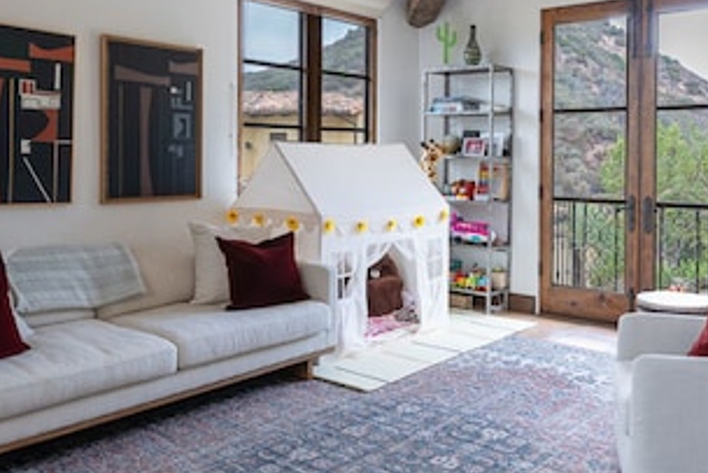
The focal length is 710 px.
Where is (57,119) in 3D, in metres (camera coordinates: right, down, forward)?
(-1.64, -0.66, 4.08)

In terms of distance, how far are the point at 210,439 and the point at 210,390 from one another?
430 mm

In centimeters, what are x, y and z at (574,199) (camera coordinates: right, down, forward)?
(177, -30, 555)

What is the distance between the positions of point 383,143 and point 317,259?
75.1 inches

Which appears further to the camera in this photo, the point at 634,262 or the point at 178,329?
the point at 634,262

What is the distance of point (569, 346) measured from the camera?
4.84m

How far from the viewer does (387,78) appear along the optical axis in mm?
6092

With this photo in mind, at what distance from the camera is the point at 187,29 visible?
4660mm

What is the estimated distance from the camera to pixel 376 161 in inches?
206

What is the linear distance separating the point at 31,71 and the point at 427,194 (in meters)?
2.75

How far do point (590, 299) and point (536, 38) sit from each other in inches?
84.9

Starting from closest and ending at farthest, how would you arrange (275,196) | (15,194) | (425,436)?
1. (425,436)
2. (15,194)
3. (275,196)

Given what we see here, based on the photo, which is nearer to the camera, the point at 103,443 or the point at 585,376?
the point at 103,443

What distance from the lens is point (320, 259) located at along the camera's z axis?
14.6ft

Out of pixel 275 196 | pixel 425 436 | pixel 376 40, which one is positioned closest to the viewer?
pixel 425 436

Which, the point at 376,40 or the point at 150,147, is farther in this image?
the point at 376,40

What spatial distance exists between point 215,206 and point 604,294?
300 centimetres

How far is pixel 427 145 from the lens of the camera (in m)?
6.11

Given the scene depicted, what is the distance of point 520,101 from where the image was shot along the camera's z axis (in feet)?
19.0

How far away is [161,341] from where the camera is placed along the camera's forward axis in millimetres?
3530

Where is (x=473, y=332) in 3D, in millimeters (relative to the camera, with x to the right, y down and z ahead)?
(898, 690, 5261)

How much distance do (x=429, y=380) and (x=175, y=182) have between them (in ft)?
6.71

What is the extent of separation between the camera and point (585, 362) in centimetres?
445
